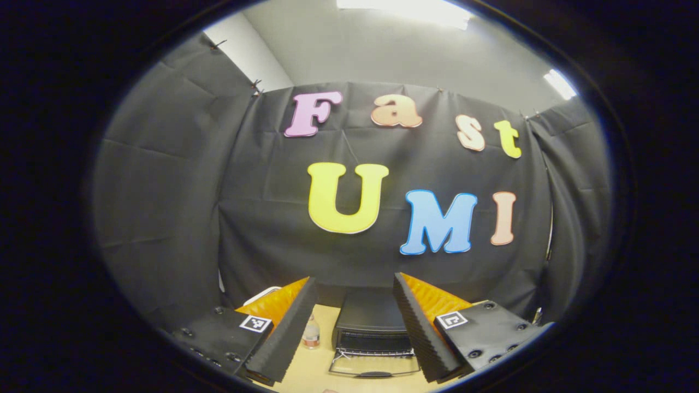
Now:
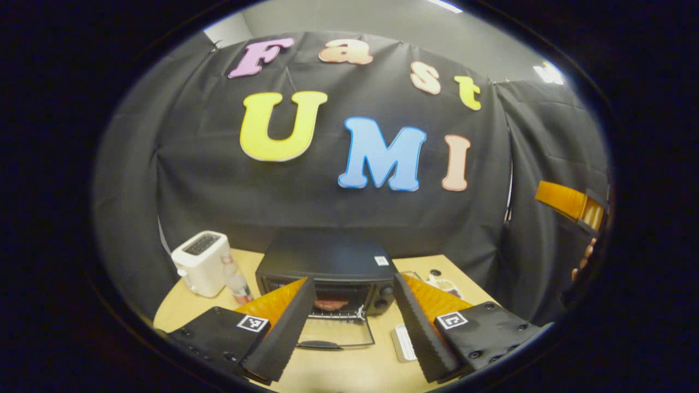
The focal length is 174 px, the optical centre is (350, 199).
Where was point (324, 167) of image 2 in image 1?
[387, 236]
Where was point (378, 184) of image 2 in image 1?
[435, 250]
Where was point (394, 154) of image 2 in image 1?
[449, 221]
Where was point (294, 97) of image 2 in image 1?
[357, 169]
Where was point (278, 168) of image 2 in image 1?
[346, 237]
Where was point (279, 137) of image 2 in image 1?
[347, 212]
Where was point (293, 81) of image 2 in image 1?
[352, 149]
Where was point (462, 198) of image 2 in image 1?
[508, 249]
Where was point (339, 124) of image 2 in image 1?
[400, 196]
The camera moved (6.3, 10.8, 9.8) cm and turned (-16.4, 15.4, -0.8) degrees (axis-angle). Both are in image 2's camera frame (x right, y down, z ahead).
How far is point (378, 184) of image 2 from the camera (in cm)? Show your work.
In image 1: (435, 250)
Lens distortion: too large to triangulate
Estimated depth ≈ 69.7 cm
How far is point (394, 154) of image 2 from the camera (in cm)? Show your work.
In image 1: (449, 221)
Lens distortion: too large to triangulate
Estimated depth ≈ 67.1 cm
